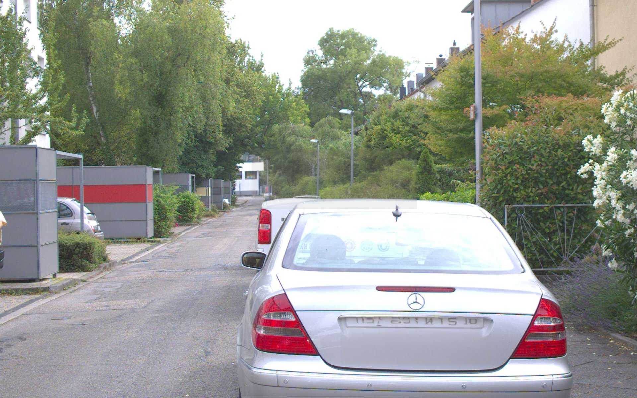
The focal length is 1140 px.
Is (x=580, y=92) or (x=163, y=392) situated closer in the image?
(x=163, y=392)

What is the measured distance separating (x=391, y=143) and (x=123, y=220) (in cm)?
864

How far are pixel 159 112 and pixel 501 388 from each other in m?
44.4

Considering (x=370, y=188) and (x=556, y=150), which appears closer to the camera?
(x=370, y=188)

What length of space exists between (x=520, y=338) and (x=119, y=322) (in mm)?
8548

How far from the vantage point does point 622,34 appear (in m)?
23.0

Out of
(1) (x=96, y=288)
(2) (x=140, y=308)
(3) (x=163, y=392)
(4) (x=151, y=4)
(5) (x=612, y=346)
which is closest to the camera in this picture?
(3) (x=163, y=392)

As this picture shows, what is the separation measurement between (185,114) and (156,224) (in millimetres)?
14661

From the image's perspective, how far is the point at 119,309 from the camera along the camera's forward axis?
14.9 meters

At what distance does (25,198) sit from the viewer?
62.1 feet

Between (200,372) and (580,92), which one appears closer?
(200,372)

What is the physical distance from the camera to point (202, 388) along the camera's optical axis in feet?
28.7

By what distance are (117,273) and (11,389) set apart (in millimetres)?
13200

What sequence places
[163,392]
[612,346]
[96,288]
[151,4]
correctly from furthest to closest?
[151,4], [96,288], [612,346], [163,392]

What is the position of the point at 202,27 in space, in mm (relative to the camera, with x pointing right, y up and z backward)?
(-4798, 7055, -48026)

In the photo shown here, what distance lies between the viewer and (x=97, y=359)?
33.9ft

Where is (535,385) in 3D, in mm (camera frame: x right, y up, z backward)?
(1052, -909, -5453)

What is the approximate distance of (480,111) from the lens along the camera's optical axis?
1854cm

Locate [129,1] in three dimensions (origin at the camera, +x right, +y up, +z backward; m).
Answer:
(-8.14, 8.34, -49.41)

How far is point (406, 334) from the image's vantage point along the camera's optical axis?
5.48 metres

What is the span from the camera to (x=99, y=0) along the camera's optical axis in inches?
1933

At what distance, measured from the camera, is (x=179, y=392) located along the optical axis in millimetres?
8567

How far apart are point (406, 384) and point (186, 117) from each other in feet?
145
